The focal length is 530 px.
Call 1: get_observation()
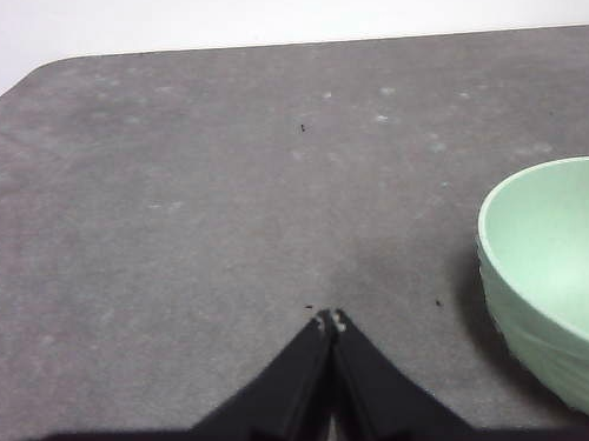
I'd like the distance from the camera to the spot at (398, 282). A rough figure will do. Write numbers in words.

thirty-two centimetres

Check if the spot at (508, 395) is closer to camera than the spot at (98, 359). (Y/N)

Y

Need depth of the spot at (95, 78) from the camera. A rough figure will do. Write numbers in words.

seventy centimetres

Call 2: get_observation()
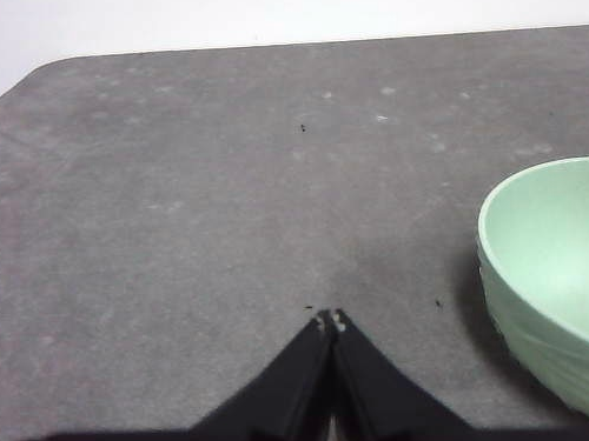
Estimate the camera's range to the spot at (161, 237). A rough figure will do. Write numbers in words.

thirty-eight centimetres

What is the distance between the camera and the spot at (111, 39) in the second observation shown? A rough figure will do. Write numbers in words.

seventy-six centimetres

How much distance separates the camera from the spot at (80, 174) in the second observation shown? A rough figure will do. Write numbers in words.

forty-seven centimetres

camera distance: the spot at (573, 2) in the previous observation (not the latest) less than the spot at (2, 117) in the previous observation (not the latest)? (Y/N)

N

